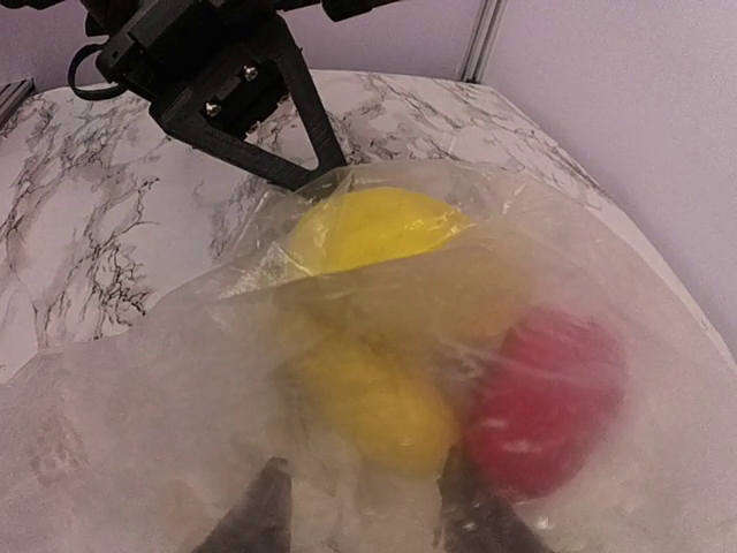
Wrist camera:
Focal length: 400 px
Query: Tell me how far into the scene point (658, 116) sits, measured from the camera. Measure in cm. Reply in plain English.
Result: The depth is 33.9 cm.
Query: How far from the camera would you say point (551, 80) is (cm)? Reply in plain English.
Result: It's 48.2 cm away.
Query: Work out how far point (66, 136) is from the camera's viewpoint. Measure in cm. Reply in plain English.
Result: Point (66, 136) sits about 31.1 cm away.
